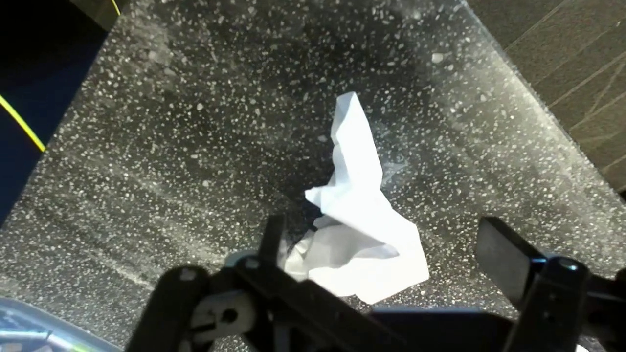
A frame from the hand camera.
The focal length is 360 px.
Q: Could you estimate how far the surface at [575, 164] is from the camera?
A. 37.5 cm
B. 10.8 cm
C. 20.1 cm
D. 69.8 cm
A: C. 20.1 cm
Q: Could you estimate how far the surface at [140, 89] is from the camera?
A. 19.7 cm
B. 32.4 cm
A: A. 19.7 cm
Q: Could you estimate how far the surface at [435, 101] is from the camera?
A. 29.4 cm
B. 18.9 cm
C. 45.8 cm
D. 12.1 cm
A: B. 18.9 cm
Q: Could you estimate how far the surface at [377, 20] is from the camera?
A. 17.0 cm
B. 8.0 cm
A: A. 17.0 cm
